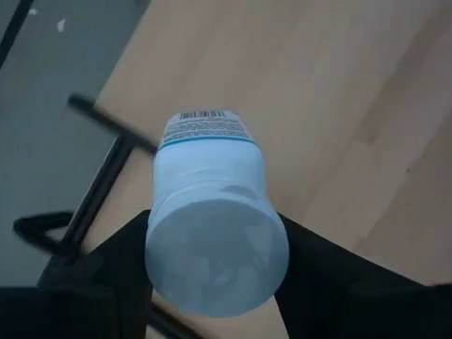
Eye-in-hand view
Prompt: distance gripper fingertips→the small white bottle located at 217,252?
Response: approximately 1.2in

